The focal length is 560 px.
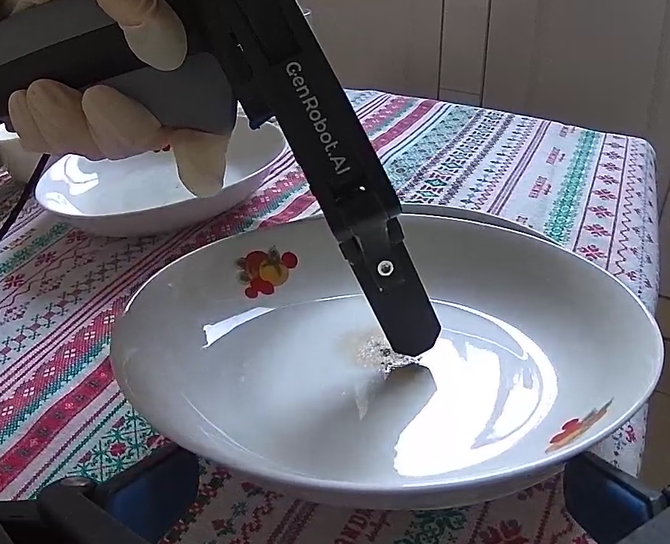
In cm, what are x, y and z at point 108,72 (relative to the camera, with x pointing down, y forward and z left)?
(-7.3, 18.4, 8.2)

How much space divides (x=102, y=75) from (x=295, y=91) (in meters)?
0.085

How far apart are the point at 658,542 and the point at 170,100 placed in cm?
19.5

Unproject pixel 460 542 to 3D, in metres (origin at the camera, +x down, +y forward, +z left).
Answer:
(0.088, 0.166, -0.040)

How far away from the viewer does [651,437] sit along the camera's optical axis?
83.8 centimetres

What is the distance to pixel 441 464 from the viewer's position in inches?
5.02

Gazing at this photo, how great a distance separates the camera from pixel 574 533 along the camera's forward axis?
162 mm

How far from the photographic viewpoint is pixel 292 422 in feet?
0.483

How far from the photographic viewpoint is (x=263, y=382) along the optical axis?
16.1 centimetres

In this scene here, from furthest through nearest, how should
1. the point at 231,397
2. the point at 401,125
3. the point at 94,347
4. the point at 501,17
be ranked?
1. the point at 501,17
2. the point at 401,125
3. the point at 94,347
4. the point at 231,397

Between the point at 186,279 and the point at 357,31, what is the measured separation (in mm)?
993

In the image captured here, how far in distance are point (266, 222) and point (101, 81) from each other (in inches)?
6.82

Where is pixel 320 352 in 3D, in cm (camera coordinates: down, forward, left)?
(2.4, 16.8, 0.5)

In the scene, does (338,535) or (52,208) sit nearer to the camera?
(338,535)

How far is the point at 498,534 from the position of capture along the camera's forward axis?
0.167m

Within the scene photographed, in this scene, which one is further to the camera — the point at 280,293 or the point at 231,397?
the point at 280,293

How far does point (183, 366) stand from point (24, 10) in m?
0.151

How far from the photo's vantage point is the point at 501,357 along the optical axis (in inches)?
6.18

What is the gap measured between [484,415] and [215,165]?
13.3 cm

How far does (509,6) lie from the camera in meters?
0.881

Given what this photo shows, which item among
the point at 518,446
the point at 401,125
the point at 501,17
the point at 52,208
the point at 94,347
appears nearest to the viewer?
the point at 518,446

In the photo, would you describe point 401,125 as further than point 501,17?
No

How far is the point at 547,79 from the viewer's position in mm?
919
